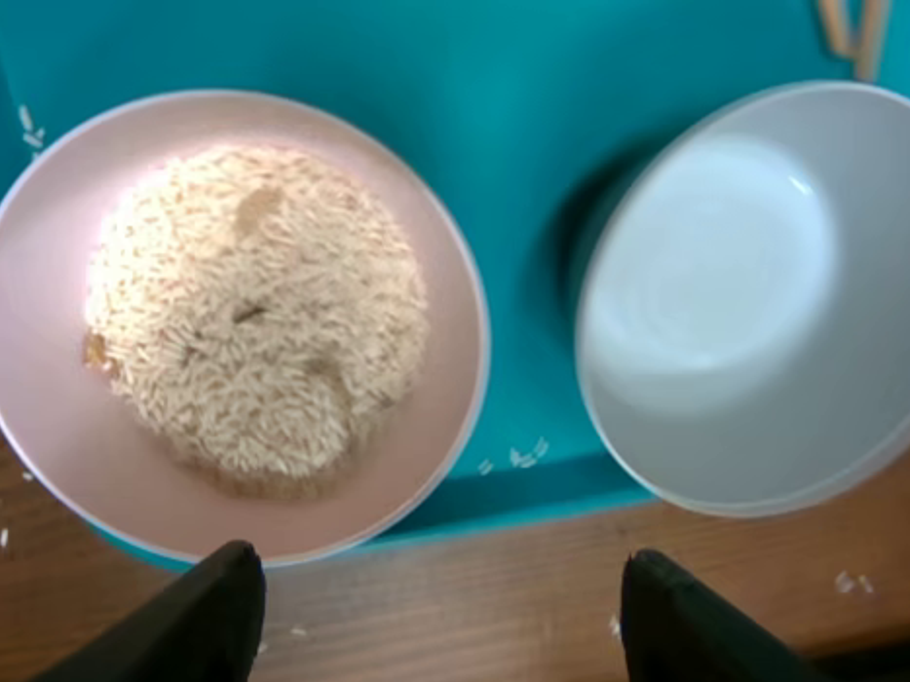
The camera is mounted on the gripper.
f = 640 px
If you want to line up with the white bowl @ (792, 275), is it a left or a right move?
right

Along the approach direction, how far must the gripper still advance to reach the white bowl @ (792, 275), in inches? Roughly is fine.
5

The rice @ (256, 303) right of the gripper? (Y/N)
N.

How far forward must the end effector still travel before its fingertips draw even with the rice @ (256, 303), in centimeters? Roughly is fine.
11

